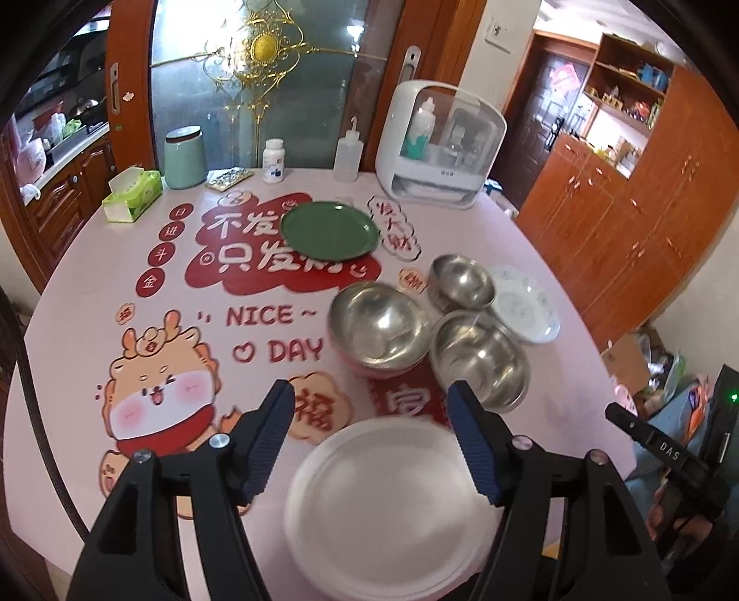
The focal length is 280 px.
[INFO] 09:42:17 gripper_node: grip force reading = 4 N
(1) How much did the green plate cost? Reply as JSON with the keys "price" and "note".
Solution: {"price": null, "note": "The photo can't show what the plate cost."}
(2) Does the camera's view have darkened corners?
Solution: Yes, the corners of the image are dark and rounded off, as with a wide-angle lens.
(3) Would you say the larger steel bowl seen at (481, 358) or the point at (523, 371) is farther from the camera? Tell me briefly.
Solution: That's the larger steel bowl seen at (481, 358).
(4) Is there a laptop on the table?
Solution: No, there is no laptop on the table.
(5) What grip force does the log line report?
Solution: The log line reports a grip force of 4 N.
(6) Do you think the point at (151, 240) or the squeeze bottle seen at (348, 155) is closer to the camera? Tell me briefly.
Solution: The point at (151, 240) is closer to the camera.
